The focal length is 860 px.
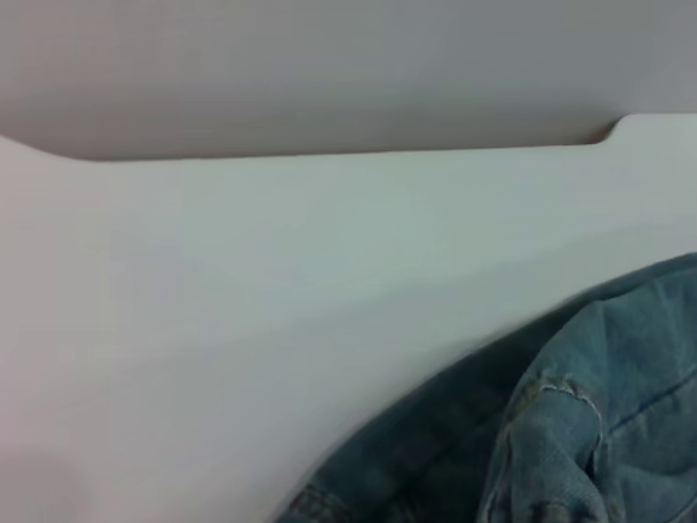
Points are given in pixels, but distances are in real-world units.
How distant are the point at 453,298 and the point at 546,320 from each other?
48 millimetres

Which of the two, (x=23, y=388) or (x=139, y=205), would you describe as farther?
(x=139, y=205)

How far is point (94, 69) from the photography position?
0.33m

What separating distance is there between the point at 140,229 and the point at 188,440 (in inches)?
3.43

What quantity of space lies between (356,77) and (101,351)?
17.7 centimetres

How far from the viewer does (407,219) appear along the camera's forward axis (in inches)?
15.52

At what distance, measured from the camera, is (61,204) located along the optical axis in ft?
1.05

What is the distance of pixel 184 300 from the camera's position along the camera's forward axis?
317mm

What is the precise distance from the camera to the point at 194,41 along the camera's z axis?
336mm

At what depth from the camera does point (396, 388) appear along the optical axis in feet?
1.09

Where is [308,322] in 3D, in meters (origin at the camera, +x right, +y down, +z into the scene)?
(-0.015, 0.024, 0.334)

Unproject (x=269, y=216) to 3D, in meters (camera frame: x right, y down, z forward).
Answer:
(-0.033, -0.019, 0.359)

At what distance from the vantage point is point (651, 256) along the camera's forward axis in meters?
0.46

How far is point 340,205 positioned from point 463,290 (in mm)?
66

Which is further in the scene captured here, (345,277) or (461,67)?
(461,67)

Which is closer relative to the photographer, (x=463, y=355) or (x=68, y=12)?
(x=68, y=12)

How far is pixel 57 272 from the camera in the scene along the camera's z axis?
30.2cm
